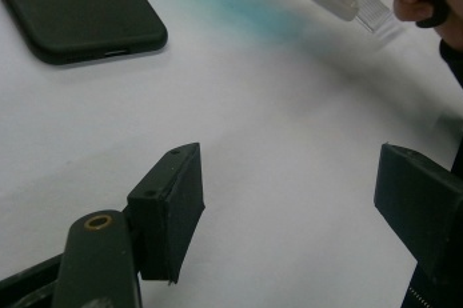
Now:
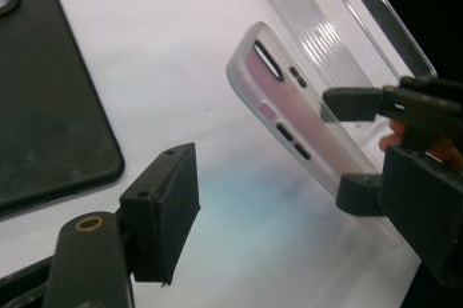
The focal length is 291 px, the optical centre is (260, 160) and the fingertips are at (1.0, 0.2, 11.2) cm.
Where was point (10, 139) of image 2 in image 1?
out of view
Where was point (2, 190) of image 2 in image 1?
[67, 34]
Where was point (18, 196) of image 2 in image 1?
[82, 43]
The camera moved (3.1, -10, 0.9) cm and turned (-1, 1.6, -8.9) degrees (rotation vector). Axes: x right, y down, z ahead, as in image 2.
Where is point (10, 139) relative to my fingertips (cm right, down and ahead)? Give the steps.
Match in image 1: out of view, so can't triangulate
Depth by eye ~ 15.2 cm
Right of the camera = (x - centre x) * depth / focal length = (10 - 260) * 15.2 / 291 = -13.1 cm
Down from the camera = (y - centre y) * depth / focal length = (139 - 160) * 15.2 / 291 = -1.1 cm
From the fingertips = (right, down, depth) - fingertips = (-13.1, -1.1, 15.2) - (1.0, 0.2, 11.2) = (-14.1, -1.3, 4.0) cm
Between the fingers? no
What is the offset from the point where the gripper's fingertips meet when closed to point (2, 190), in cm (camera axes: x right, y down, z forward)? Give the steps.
Match in image 1: (67, 34)
Lens distortion: small
With the camera's turn undone = (67, 34) rotated by (1, -1.6, 8.9) degrees = (76, -4)
Shift in y = -4 - 190 = -194 px
Pixels from centre = -4 - 160 = -164 px
Depth = (focal length * move down - pixels from centre * move ahead) / shift = (291 * (-10) - (-164) * 0.9) / (-194) = (-2910 - (-147.6)) / (-194) = -2762.4 / (-194) = 14.2 cm
Right of the camera ~ -12.8 cm
Down from the camera ~ 1.5 cm
From the fingertips = (right, down, depth) - fingertips = (-12.8, 1.5, 14.2) - (1.0, 0.2, 11.2) = (-13.8, 1.3, 3.0) cm
Between the fingers? no
